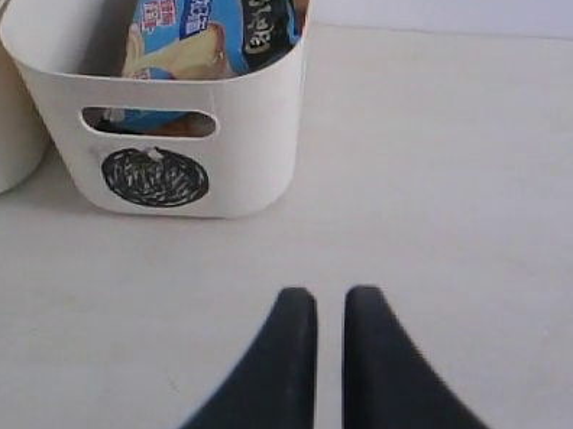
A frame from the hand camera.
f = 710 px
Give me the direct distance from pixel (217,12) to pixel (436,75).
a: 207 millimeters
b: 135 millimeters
a
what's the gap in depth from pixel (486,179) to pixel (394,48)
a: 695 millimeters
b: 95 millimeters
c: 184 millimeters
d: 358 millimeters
b
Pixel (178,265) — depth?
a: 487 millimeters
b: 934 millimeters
a
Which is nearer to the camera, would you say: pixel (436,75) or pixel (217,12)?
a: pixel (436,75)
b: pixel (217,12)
b
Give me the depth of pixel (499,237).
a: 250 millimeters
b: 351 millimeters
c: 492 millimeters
c
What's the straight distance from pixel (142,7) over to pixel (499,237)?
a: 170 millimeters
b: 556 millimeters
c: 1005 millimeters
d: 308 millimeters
d
